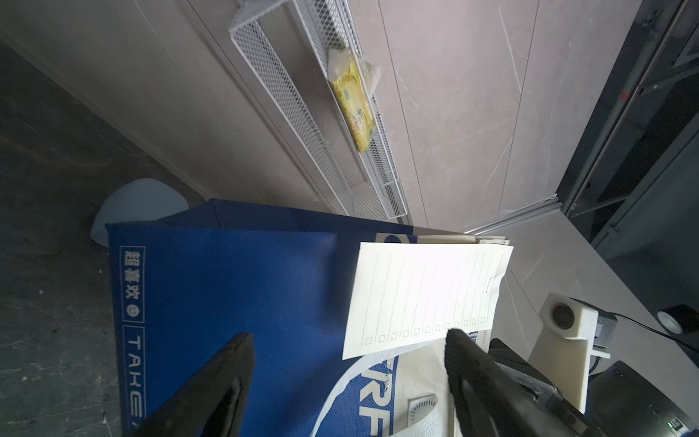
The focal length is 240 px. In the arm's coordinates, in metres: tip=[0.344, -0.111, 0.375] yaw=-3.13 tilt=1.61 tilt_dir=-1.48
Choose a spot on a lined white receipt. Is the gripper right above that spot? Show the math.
Lined white receipt: at (423, 299)
Where the gripper would land: left of the picture
Gap right in the picture: about 0.054 m
Gap up in the picture: about 0.065 m
Picture right, in the arm's axes = (cos(yaw), sin(yaw)) = (cos(-3.13), sin(-3.13)) = (-1.000, -0.012)
Picture up, in the arm's axes = (-sin(yaw), cos(yaw)) = (0.012, -1.000)
Move = gap right * picture right + gap up * picture up = 0.054 * (-1.000, -0.012) + 0.065 * (0.012, -1.000) = (-0.053, -0.066) m
Target = tip + move = (0.344, -0.111) + (-0.053, -0.066) = (0.291, -0.177) m
Distance to move = sqrt((-0.053)^2 + (-0.066)^2) = 0.085 m
Lined up (within 0.02 m)? 0.085 >= 0.02, so no
